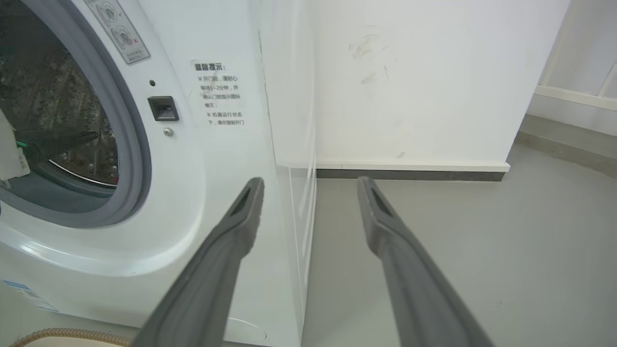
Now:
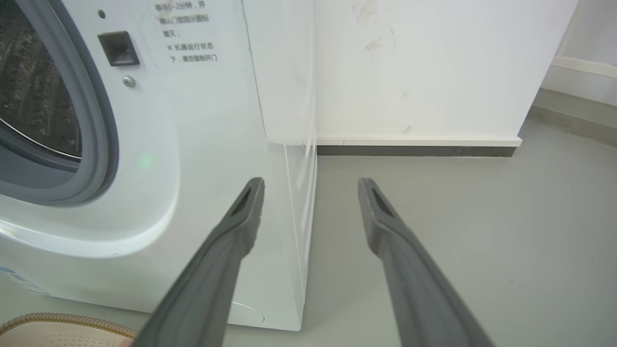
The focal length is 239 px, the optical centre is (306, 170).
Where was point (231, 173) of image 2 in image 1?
hidden
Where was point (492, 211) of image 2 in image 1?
[482, 233]
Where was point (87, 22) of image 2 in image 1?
[139, 88]
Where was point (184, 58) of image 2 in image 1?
[219, 122]
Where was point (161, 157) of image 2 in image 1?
[187, 190]
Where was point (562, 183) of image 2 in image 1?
[549, 207]
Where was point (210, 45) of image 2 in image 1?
[239, 114]
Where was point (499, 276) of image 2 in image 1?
[488, 297]
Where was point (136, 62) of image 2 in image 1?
[176, 119]
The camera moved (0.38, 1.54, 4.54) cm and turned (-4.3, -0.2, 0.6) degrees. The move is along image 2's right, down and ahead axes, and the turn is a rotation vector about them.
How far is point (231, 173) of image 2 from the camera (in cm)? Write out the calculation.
Match in image 1: hidden, so can't triangulate
Depth by eye ≈ 19.6 cm
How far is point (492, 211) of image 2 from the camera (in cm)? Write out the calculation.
Match in image 1: (482, 233)
Lens distortion: small
Corrected for the turn = (482, 233) rotated by (4.3, 0.2, -0.6) degrees = (481, 212)
Parallax in x = 481 − 492 = -11 px
Pixels from centre = 481 − 306 = 175 px
Depth = (focal length × move right − pixels from centre × move ahead) ÷ parallax = (239 × 0.38 − 175 × 4.54) ÷ (-11) = (90.82 − 794.5) ÷ (-11) = -703.68 ÷ (-11) = 64.0 cm
